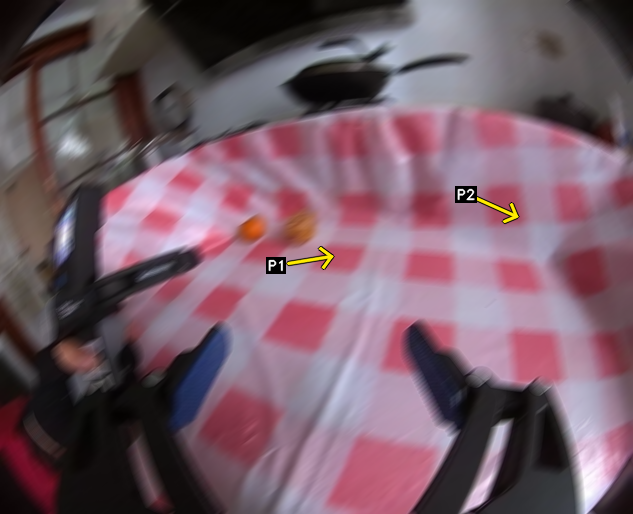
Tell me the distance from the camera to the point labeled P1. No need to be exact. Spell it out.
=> Thirty-one centimetres.
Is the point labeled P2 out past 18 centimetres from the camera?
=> Yep.
